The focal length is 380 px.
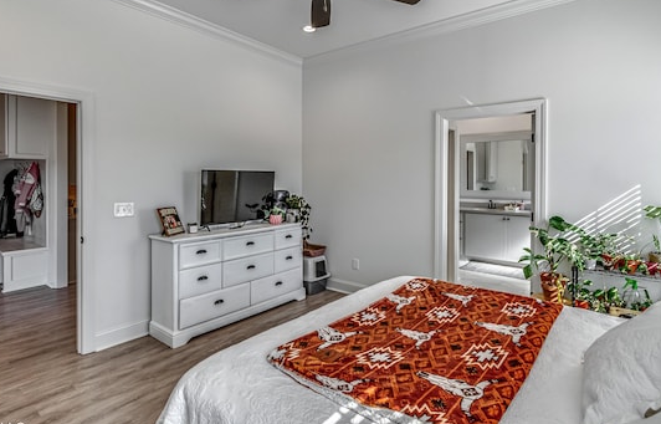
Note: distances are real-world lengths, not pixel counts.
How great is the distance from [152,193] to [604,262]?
375 centimetres

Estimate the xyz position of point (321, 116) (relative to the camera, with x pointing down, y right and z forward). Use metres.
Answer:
(-1.20, -0.12, 4.75)

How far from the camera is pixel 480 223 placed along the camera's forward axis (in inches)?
232

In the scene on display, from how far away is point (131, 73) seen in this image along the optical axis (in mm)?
3171

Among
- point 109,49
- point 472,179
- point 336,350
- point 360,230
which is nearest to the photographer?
point 336,350

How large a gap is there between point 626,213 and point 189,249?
3521 millimetres

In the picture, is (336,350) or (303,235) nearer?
(336,350)

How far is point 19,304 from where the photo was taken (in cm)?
411

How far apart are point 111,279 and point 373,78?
330 cm

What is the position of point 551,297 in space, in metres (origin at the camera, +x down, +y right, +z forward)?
(0.67, 1.73, 3.09)

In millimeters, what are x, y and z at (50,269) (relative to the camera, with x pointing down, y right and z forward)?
(721, -3559, 4788)

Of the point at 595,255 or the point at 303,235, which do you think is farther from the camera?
the point at 303,235

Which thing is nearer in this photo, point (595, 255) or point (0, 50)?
point (0, 50)

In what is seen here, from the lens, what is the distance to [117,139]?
311 centimetres

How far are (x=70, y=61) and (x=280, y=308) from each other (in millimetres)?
2909

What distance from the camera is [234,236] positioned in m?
3.62

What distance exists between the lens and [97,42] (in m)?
2.94

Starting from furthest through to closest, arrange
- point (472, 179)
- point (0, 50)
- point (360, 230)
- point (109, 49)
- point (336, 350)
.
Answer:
point (472, 179) > point (360, 230) > point (109, 49) > point (0, 50) > point (336, 350)

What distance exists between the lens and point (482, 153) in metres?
6.14

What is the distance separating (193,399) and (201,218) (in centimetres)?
241

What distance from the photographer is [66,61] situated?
277 centimetres

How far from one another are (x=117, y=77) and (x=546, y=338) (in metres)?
3.46

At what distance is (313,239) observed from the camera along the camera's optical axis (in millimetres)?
4964
